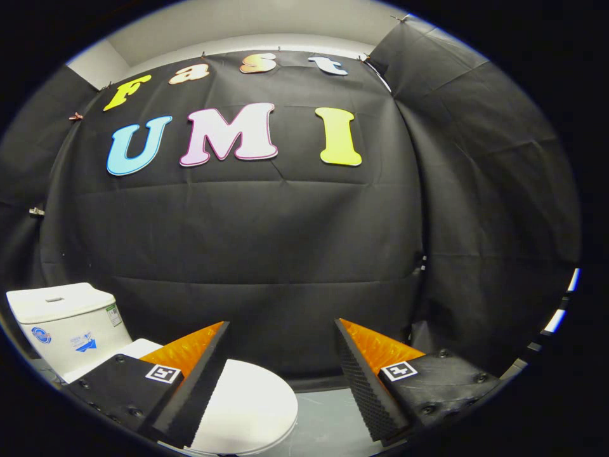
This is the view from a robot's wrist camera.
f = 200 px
distance from camera to the black cloth wall near x=253, y=254, in m? Roughly is fine. Number only.
0.56
Say the depth of the spot at x=406, y=119. Measure in m. Roughly is fine. Number only.
0.75
What is the depth value of the spot at x=440, y=199, in m? Roughly is fine. Number only.
0.66
Depth ordering question: the spot at x=177, y=252 in front of the spot at x=441, y=160 relative to the camera? Yes or no?
yes
Camera-to-spot at x=323, y=297 range, in m? Roughly is fine. Number only.
0.59
What depth does the camera see the spot at x=145, y=189 at, in m? Roughly is fine. Number only.
0.50
distance camera the spot at x=359, y=285
Measure in m. Roughly is fine. Number only.
0.62
how far is the spot at x=440, y=199 from the black cloth wall near x=253, y=254 in real life
Measure in m. Roughly is fine. Number only.
0.72
